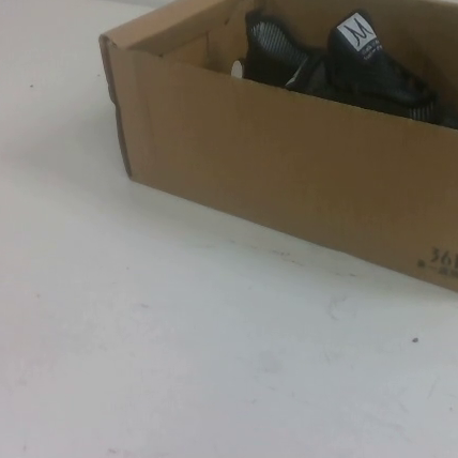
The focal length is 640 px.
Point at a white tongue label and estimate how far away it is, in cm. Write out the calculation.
Location: (355, 28)
Edges: (348, 19), (368, 44)
Size in the image = sqrt((368 - 348)^2 + (44 - 19)^2) = 32 px
Physical size: about 2.7 cm
Depth = focal length * physical size / size in the image = 640 * 2.7 / 32 = 54.0 cm
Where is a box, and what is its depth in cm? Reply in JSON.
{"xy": [429, 202], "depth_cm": 41.9}
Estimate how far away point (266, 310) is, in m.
0.428
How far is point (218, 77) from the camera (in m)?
0.447
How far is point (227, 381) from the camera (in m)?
0.380
